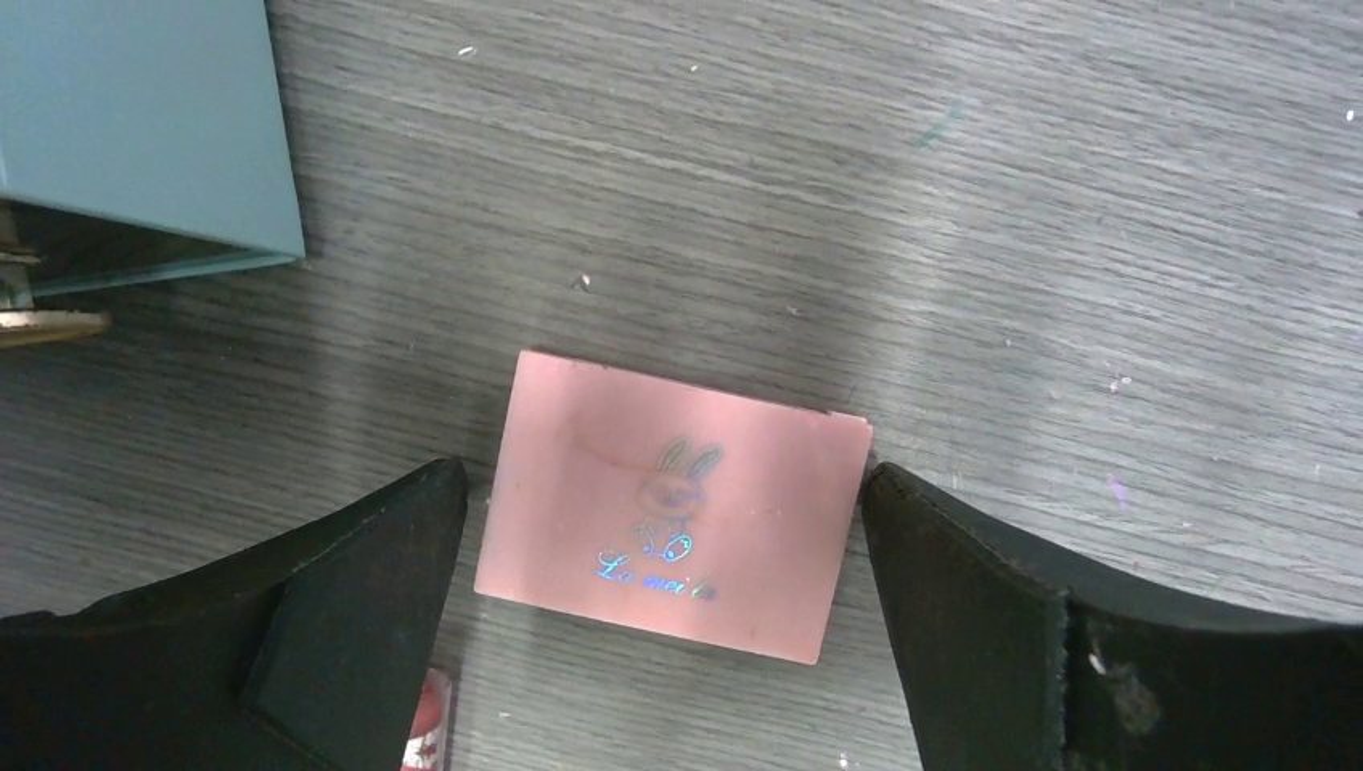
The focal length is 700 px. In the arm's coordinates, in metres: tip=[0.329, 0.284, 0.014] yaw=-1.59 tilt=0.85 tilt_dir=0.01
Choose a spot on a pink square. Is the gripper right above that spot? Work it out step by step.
Pink square: pixel (669, 509)
Where the gripper would land: (659, 478)
Error right in the picture ≈ 0.002 m
Error up in the picture ≈ -0.005 m
Picture right, in the arm's axes = (cos(yaw), sin(yaw)) = (cos(-1.59), sin(-1.59)) = (-0.019, -1.000)
Picture up, in the arm's axes = (-sin(yaw), cos(yaw)) = (1.000, -0.019)
Move = error right * picture right + error up * picture up = 0.002 * (-0.019, -1.000) + (-0.005) * (1.000, -0.019) = (-0.005, -0.002) m
New position = tip + move = (0.329, 0.284) + (-0.005, -0.002) = (0.324, 0.282) m
Distance to move = sqrt((-0.005)^2 + (-0.002)^2) = 0.005 m
Lined up (within 0.02 m)? 0.005 < 0.02, so yes
